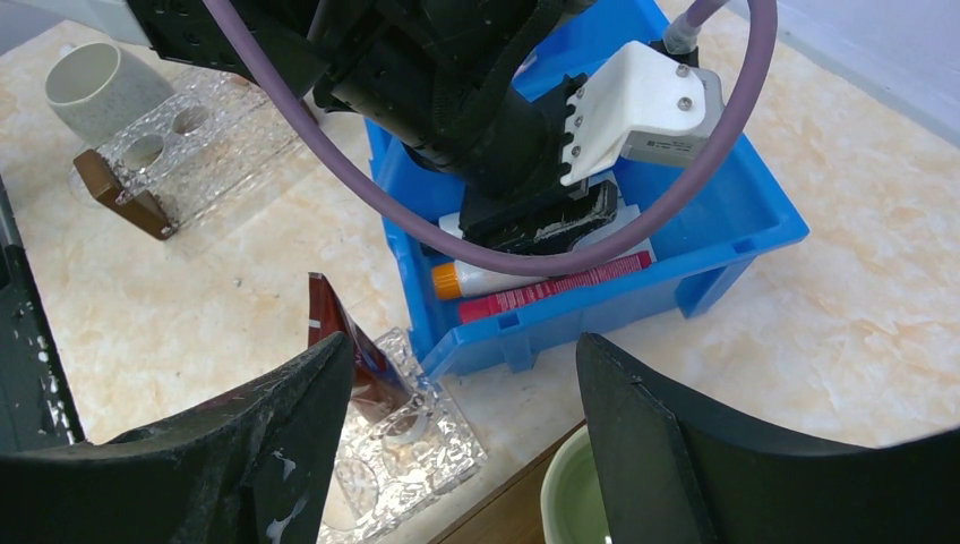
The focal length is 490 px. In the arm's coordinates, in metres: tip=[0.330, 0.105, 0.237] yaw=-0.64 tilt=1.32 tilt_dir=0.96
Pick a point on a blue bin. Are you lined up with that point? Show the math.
Blue bin: at (742, 220)
Going straight down, the gripper lands at: (507, 439)
Error right in the image ~ 0.153 m
Error up in the image ~ 0.116 m
Image right, in the arm's axes = (cos(yaw), sin(yaw)) = (cos(-0.64), sin(-0.64)) = (0.802, -0.597)
Image up, in the arm's axes = (-sin(yaw), cos(yaw)) = (0.597, 0.802)
Move = error right * image right + error up * image up = 0.153 * (0.802, -0.597) + 0.116 * (0.597, 0.802) = (0.192, 0.002) m
Target = tip + move = (0.330, 0.105) + (0.192, 0.002) = (0.522, 0.107) m
Length of the move = sqrt(0.192**2 + 0.002**2) = 0.192 m
Lined up (within 0.02 m)? 0.192 >= 0.02, so no
